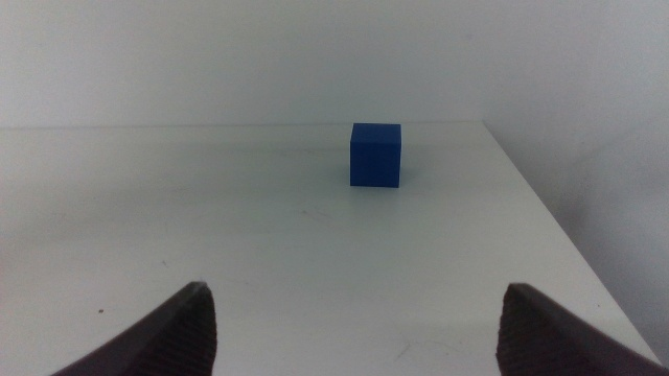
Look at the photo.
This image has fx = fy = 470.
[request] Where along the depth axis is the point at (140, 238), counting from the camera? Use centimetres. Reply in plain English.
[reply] Maybe 41.8 centimetres.
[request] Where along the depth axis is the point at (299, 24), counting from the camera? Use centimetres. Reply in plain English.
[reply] Maybe 59.0 centimetres.
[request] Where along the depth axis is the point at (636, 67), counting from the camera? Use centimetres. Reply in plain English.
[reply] Maybe 53.2 centimetres.
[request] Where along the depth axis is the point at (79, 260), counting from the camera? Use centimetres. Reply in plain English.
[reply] Maybe 39.2 centimetres.
